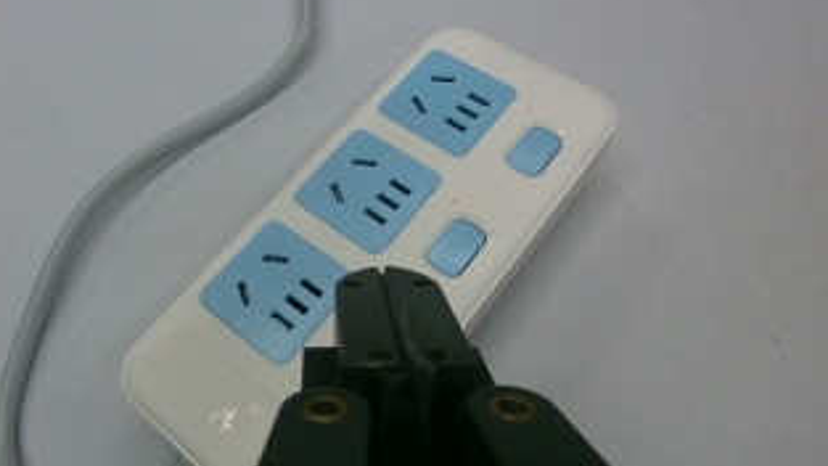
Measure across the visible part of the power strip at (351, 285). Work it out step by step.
True span ~ 16.5 cm
Edge pixels: (186, 460), (554, 72)
Span in the image = sqrt((554 - 186)**2 + (460 - 72)**2) = 535 px
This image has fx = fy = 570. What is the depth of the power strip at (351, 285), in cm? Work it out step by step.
Distance from the camera = focal length * true span / span in the image = 570 * 16.5 / 535 = 17.6 cm
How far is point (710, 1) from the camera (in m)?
0.23
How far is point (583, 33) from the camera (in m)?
0.23
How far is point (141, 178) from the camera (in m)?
0.22
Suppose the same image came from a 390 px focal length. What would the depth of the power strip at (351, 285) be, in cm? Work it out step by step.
Distance from the camera = focal length * true span / span in the image = 390 * 16.5 / 535 = 12.0 cm
